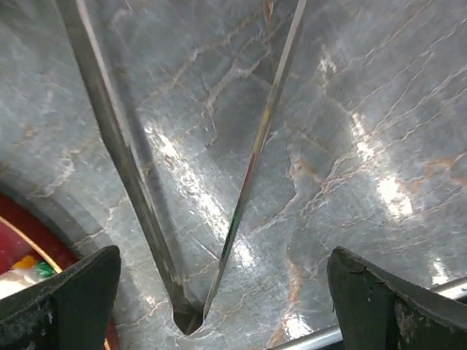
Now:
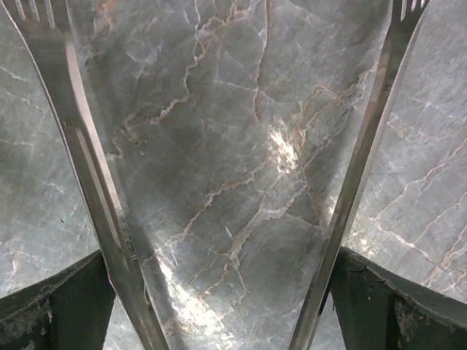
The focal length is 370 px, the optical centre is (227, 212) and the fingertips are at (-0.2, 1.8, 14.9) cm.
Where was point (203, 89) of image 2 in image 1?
out of view
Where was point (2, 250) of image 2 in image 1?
[41, 81]
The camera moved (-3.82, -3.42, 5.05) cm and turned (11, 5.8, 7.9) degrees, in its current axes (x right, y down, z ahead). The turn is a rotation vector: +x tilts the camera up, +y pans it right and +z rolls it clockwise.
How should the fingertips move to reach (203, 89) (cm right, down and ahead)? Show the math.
In image 1: out of view, so can't triangulate
Depth ≈ 13.8 cm
Right of the camera = (x - centre x) · depth / focal length = (203 - 227) · 13.8 / 370 = -0.9 cm
Down from the camera = (y - centre y) · depth / focal length = (89 - 212) · 13.8 / 370 = -4.6 cm
Offset = (right, down, depth) - fingertips = (-0.9, -4.6, 13.8) - (-0.2, 1.8, 14.9) = (-0.7, -6.4, -1.1) cm
Is that point where the fingertips would close? no
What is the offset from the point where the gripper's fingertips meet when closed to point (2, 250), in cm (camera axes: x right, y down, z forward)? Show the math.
In image 1: (41, 81)
Lens distortion: small
Corrected for the turn = (41, 81) rotated by (-11, -5.8, -7.9) degrees = (-11, 181)
Parallax in y = 181 - 250 = -69 px
Pixels from centre = 181 - 212 = -31 px
Depth = (focal length · move down - pixels from centre · move ahead) / parallax = (370 · (-3.42) - (-31) · 5.05) / (-69) = (-1265.4 - (-156.55)) / (-69) = -1108.85 / (-69) = 16.1 cm
Right of the camera = (x - centre x) · depth / focal length = (2 - 227) · 16.1 / 370 = -9.8 cm
Down from the camera = (y - centre y) · depth / focal length = (250 - 212) · 16.1 / 370 = 1.7 cm
Offset = (right, down, depth) - fingertips = (-9.8, 1.7, 16.1) - (-0.2, 1.8, 14.9) = (-9.6, -0.1, 1.2) cm
Is that point where the fingertips would close? no
